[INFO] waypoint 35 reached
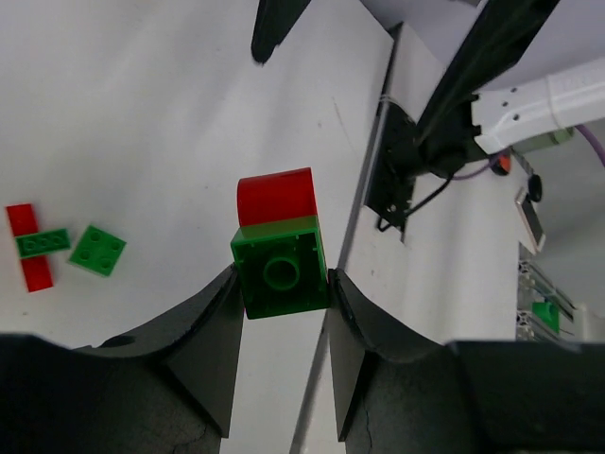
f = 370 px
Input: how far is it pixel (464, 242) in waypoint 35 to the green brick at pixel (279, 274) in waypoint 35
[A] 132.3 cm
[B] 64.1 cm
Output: [B] 64.1 cm
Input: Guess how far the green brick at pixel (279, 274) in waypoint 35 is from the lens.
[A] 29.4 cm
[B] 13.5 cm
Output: [B] 13.5 cm
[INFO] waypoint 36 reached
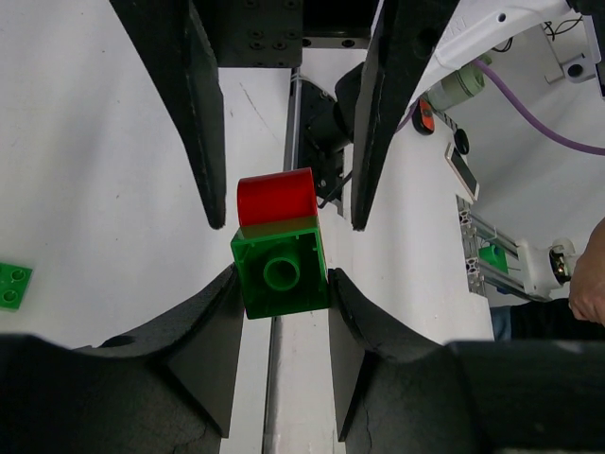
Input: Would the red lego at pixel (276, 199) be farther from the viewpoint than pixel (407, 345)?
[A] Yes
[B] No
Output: [A] Yes
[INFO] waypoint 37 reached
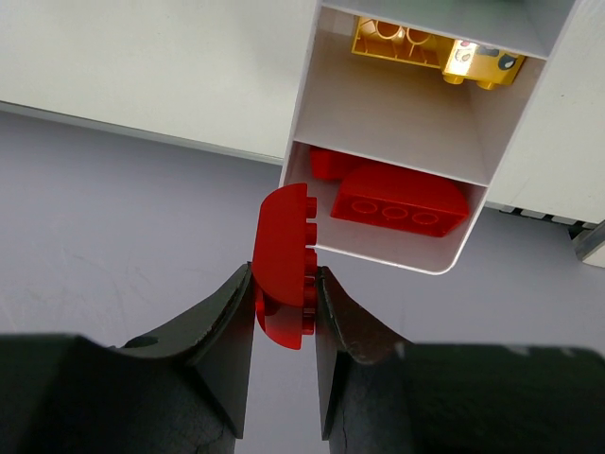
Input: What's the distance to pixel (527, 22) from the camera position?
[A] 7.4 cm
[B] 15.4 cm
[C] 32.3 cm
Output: [B] 15.4 cm
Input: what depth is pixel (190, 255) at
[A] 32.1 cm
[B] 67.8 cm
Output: [A] 32.1 cm
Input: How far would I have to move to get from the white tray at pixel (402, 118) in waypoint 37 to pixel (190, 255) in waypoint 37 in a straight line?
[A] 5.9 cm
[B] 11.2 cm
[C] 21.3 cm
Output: [C] 21.3 cm
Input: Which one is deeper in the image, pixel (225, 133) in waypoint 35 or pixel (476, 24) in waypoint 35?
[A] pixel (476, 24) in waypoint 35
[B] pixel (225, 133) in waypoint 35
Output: [B] pixel (225, 133) in waypoint 35
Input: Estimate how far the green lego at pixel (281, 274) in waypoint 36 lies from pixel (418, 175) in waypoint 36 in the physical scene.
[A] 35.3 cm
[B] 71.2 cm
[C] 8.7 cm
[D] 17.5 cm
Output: [B] 71.2 cm
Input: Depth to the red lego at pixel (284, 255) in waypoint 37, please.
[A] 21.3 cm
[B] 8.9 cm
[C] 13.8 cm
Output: [C] 13.8 cm
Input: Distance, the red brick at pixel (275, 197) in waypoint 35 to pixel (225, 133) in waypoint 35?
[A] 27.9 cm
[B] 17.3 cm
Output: [A] 27.9 cm
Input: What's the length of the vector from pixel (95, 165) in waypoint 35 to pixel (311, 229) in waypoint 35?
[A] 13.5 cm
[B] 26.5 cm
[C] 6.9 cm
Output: [B] 26.5 cm
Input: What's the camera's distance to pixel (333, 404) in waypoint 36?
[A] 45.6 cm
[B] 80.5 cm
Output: [A] 45.6 cm
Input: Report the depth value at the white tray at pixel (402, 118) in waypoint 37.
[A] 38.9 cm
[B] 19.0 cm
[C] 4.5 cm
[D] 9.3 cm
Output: [B] 19.0 cm
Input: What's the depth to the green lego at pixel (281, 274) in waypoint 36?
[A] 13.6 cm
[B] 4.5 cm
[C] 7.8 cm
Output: [A] 13.6 cm
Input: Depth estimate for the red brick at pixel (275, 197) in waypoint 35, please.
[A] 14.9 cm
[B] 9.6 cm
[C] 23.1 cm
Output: [A] 14.9 cm
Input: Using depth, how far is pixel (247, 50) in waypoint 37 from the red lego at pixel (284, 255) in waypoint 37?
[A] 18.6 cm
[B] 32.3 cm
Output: [A] 18.6 cm
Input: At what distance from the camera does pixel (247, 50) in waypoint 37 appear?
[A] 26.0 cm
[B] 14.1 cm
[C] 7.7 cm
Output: [A] 26.0 cm
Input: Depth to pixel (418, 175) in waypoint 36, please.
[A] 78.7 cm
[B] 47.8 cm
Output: [A] 78.7 cm
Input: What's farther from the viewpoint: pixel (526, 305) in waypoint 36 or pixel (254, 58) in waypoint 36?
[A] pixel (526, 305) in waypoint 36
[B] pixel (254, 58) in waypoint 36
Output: [A] pixel (526, 305) in waypoint 36
